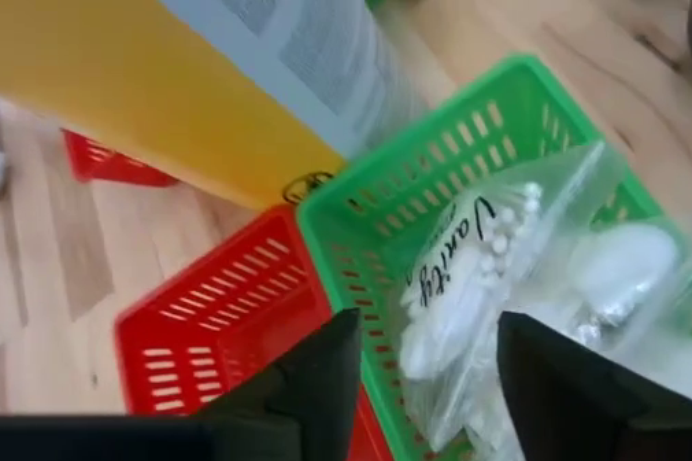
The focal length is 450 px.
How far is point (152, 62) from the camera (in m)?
0.113
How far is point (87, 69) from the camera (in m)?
0.108
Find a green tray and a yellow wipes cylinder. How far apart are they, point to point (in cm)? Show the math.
Green tray: at (513, 121), depth ≈ 18.6 cm
Yellow wipes cylinder: at (129, 66), depth ≈ 11.1 cm
Difference in the image plane ≈ 11.8 cm
Depth difference = 18.6 - 11.1 = 7.5 cm
Distance = √(difference in the image plane² + depth difference²) = √(11.8² + 7.5²) = 14.0 cm
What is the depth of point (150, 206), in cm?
31.2
